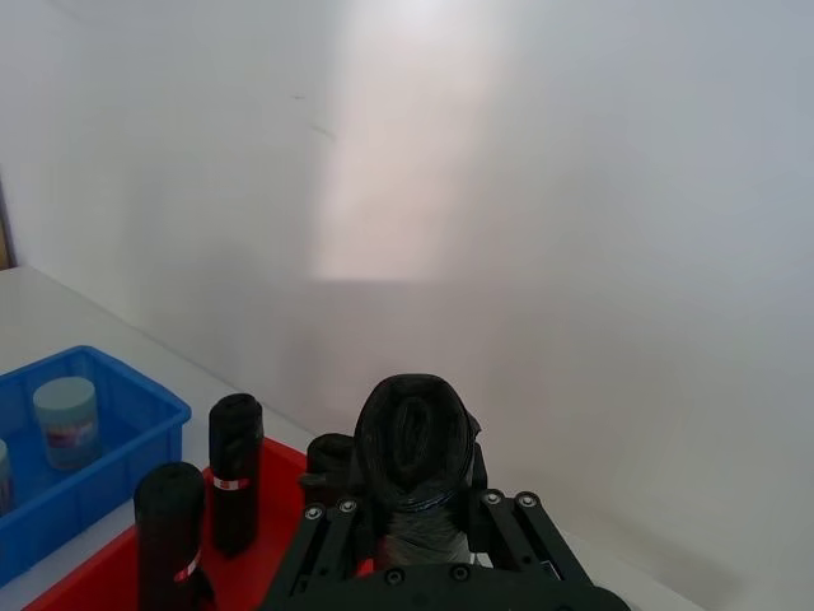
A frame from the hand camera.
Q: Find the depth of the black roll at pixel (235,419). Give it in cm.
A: around 39 centimetres
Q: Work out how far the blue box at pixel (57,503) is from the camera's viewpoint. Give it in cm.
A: around 40 centimetres
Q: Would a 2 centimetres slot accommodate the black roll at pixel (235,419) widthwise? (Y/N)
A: N
